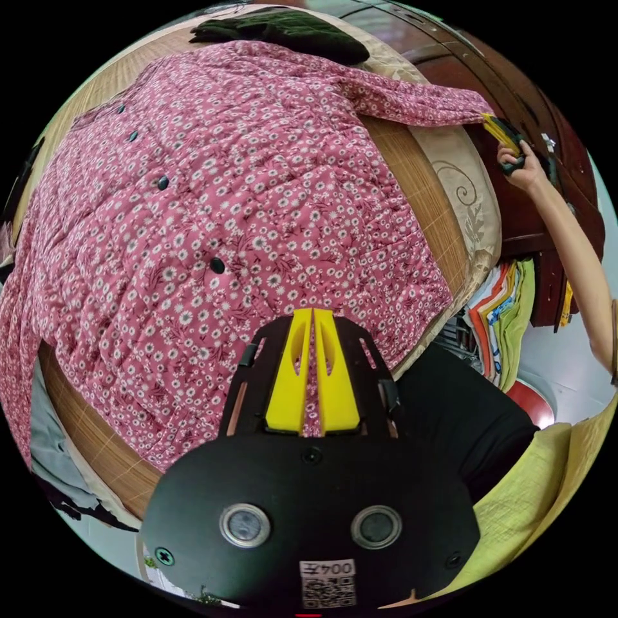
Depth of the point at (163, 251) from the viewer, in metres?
Maybe 0.133 metres.

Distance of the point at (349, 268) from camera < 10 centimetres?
No

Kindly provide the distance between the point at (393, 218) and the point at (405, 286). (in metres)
Just about 0.103 metres.

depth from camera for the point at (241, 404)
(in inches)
2.6 inches or so.

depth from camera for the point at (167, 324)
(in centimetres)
Around 14.8 centimetres.

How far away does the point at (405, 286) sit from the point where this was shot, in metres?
Its depth is about 0.257 metres.

